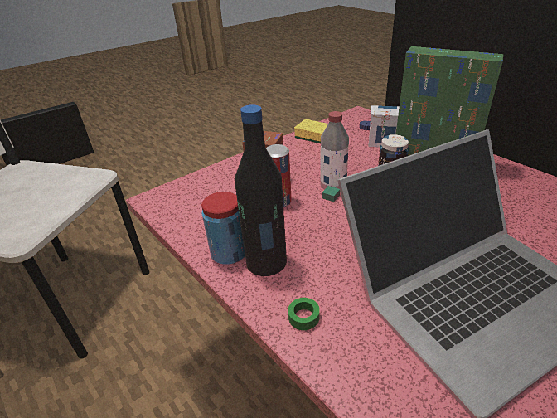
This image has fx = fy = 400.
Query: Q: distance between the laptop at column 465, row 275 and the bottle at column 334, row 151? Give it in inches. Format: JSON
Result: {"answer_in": 14.6}
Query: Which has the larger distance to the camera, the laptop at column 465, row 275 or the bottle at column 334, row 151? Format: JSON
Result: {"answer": "bottle"}
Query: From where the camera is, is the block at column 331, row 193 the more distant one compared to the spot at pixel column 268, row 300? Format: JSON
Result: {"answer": true}
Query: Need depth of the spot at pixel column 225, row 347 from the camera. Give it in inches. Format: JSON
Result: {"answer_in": 52.3}
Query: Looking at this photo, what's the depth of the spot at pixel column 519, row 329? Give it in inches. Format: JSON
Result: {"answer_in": 22.8}
